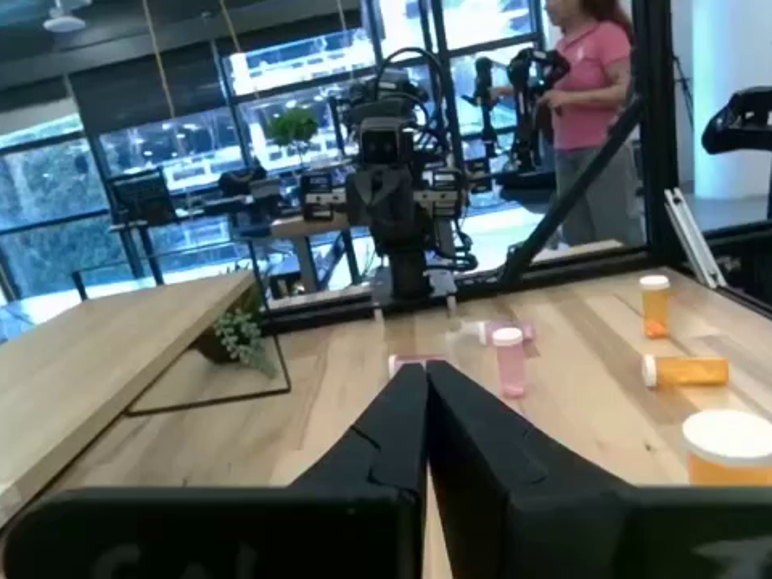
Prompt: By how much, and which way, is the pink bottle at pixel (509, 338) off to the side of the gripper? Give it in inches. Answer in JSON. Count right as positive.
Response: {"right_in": 4.3}

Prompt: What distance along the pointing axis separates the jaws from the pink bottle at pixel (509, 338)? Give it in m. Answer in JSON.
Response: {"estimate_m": 0.328}

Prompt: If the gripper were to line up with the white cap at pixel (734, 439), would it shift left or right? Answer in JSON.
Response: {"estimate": "right"}

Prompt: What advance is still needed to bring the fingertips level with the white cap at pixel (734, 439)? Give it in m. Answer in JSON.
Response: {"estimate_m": 0.134}

